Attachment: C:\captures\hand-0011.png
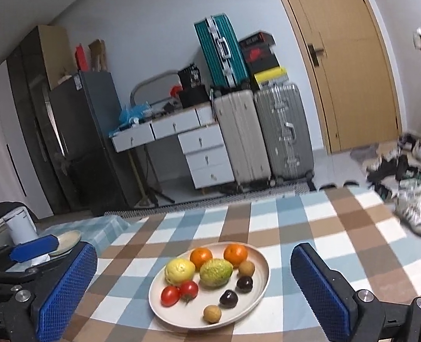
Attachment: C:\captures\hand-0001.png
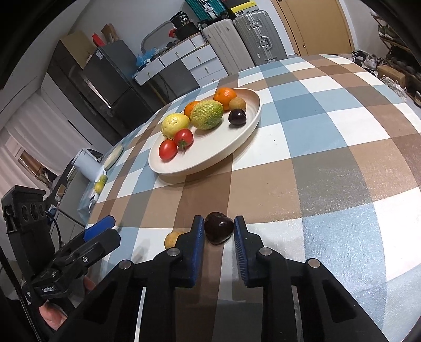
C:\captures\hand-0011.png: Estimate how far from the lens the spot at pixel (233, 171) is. Looks like 1.89 m.
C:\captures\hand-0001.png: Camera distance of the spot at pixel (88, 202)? I'd estimate 0.69 m.
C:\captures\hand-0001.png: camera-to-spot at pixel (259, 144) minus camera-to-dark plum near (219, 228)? It's 0.06 m deeper.
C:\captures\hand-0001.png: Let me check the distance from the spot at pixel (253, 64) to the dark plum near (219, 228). Somewhere around 1.70 m.
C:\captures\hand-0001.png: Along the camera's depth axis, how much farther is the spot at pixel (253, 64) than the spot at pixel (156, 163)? 1.03 m more distance.
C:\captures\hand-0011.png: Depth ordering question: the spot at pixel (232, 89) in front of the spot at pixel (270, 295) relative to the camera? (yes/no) no
